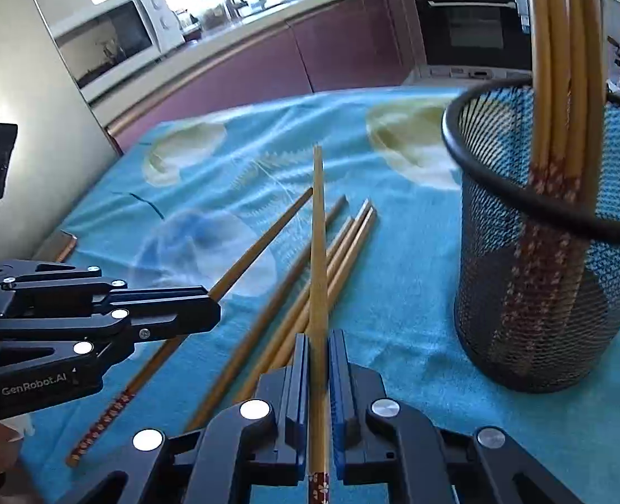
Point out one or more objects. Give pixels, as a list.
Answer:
- black mesh holder (576,264)

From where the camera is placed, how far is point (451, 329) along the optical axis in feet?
0.480

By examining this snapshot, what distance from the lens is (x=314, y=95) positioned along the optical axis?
0.343 metres

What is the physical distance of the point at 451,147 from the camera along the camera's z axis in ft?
0.269

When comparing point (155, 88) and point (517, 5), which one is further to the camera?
point (517, 5)

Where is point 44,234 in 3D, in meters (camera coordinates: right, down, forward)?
(-0.401, -0.028, 0.404)

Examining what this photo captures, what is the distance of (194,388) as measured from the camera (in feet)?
0.540

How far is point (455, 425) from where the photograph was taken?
0.116 meters

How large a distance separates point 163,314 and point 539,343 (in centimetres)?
15.6

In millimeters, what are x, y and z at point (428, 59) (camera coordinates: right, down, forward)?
(815, -1339, 2007)

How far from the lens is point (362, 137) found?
275 millimetres

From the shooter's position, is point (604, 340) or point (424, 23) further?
point (424, 23)

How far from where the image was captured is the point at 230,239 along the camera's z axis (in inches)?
9.47

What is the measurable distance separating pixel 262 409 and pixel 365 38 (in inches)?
70.62

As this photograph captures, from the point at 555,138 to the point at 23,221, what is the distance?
0.580 metres

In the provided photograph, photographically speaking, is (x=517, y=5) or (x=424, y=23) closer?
(x=517, y=5)

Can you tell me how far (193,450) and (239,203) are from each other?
219 millimetres

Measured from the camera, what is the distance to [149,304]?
5.56 inches
